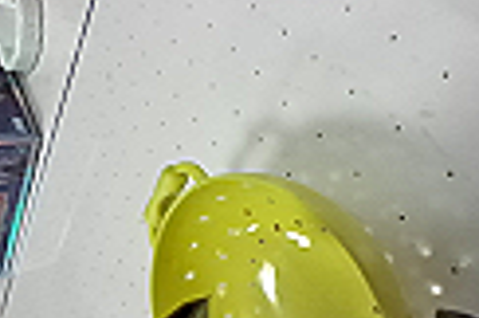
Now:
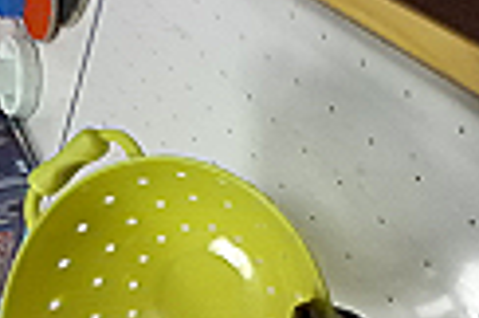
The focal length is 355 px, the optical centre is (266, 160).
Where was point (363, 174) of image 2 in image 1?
[430, 117]
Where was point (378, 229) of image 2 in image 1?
[447, 185]
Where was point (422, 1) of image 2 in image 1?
out of view
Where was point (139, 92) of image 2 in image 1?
[151, 36]
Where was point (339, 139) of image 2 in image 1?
[401, 74]
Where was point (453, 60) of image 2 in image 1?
out of view
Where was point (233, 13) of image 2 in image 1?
out of view
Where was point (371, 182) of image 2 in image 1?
[441, 126]
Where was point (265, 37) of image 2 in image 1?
out of view
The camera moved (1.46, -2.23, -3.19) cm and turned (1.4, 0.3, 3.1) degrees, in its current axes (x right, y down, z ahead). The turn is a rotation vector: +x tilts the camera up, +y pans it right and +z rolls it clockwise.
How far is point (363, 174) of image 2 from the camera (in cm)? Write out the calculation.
Match in image 1: (430, 117)
Lens distortion: small
With the camera's turn undone = (430, 117) rotated by (-1.4, -0.3, -3.1) degrees = (425, 117)
Parallax in x = 425 − 363 = 62 px
Pixels from centre = 425 − 266 = 159 px
Depth = (focal length × move right − pixels from centre × move ahead) ÷ parallax = (355 × 1.46 − 159 × (-3.19)) ÷ 62 = (518.3 − (-507.21)) ÷ 62 = 1025.51 ÷ 62 = 16.5 cm
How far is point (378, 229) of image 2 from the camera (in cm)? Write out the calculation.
Match in image 1: (447, 185)
Lens distortion: small
With the camera's turn undone = (447, 185) rotated by (-1.4, -0.3, -3.1) degrees = (446, 184)
Parallax in x = 446 − 378 = 68 px
Pixels from centre = 446 − 266 = 180 px
Depth = (focal length × move right − pixels from centre × move ahead) ÷ parallax = (355 × 1.46 − 180 × (-3.19)) ÷ 68 = (518.3 − (-574.2)) ÷ 68 = 1092.5 ÷ 68 = 16.1 cm
